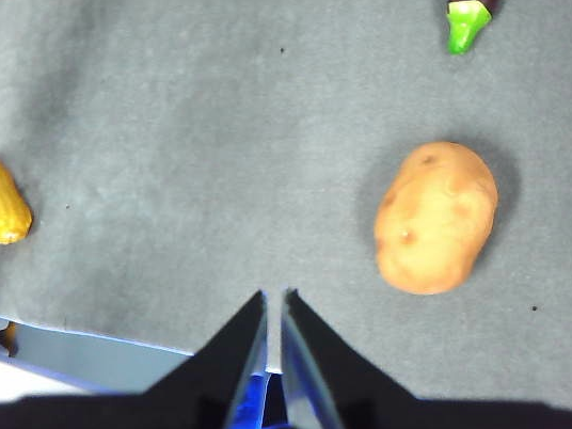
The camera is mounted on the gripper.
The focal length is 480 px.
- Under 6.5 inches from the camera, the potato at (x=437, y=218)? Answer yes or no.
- No.
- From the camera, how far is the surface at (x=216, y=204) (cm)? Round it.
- Approx. 41 centimeters.
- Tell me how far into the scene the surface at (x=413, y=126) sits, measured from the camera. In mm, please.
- Approx. 341 millimeters.
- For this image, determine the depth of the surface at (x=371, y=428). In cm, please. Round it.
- Approx. 6 centimeters.
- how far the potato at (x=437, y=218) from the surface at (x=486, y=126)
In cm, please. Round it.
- Approx. 9 centimeters.
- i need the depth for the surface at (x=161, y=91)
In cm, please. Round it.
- Approx. 46 centimeters.
